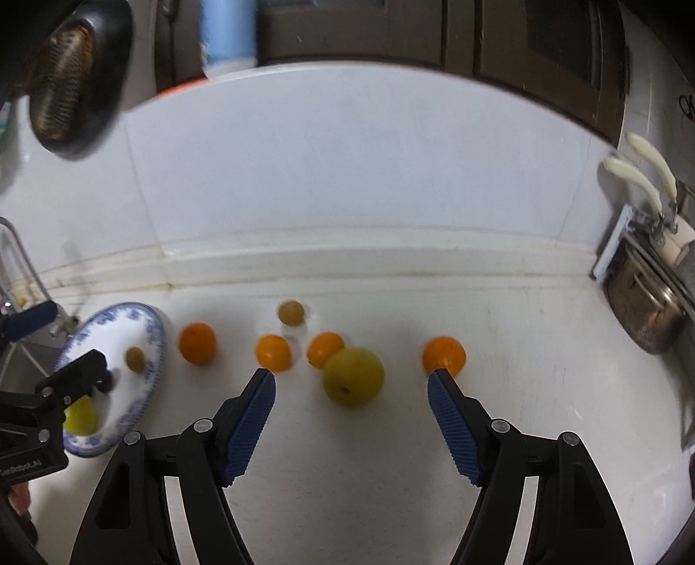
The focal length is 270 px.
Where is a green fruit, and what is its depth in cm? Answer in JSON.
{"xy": [353, 373], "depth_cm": 18.5}
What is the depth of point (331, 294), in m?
0.307
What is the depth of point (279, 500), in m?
0.148
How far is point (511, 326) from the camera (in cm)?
27.3
